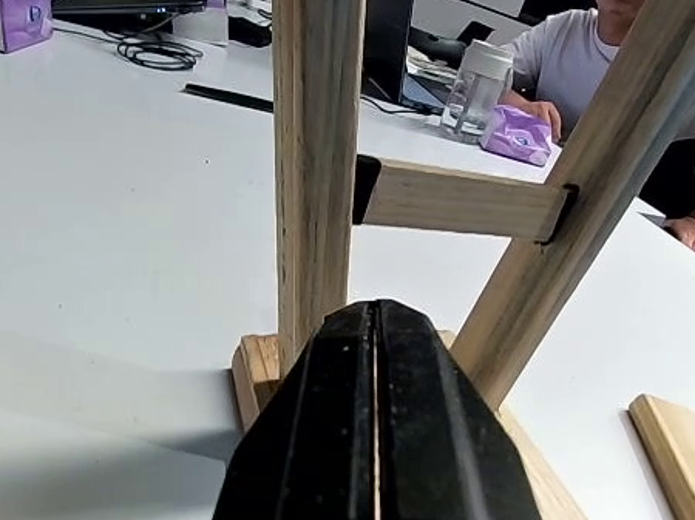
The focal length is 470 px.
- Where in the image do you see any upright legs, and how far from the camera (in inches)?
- column 323, row 114, 5.2 in
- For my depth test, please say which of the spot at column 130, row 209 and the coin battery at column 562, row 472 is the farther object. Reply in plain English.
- I can't spot any coin battery.
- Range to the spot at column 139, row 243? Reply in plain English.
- Close to 12.2 in.
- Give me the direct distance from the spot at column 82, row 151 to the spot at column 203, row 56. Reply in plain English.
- 17.2 in
